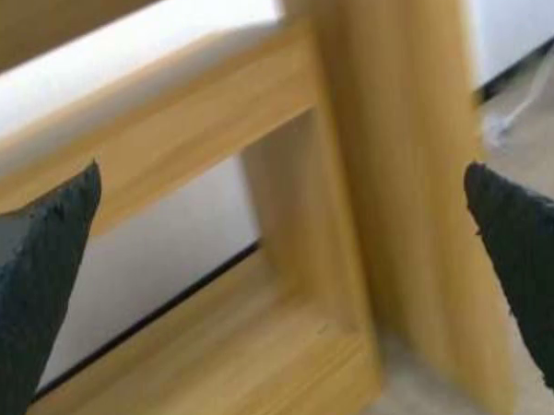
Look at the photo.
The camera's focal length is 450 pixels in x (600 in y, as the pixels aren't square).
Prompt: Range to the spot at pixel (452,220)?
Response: about 614 millimeters

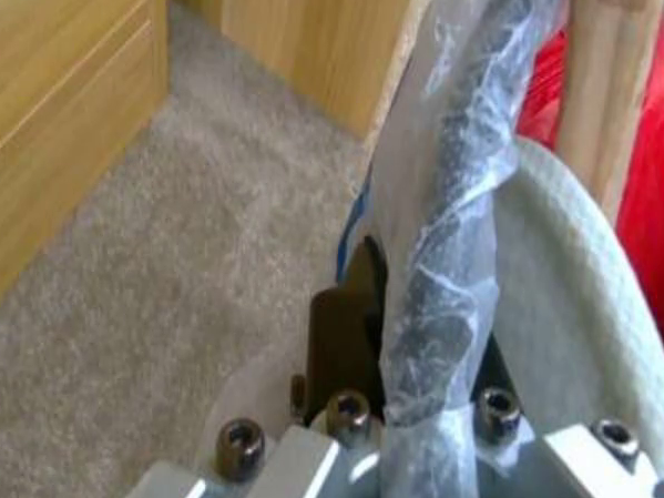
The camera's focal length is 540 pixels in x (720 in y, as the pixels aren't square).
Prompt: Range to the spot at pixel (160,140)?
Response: about 454 millimeters

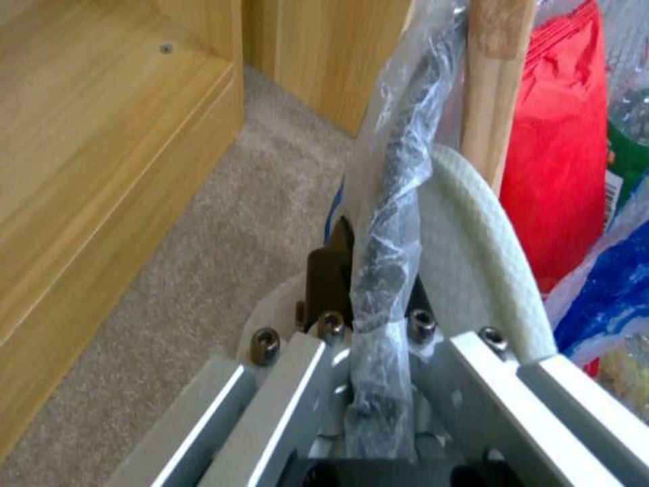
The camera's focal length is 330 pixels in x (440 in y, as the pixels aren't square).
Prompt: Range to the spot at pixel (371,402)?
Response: about 91 millimeters

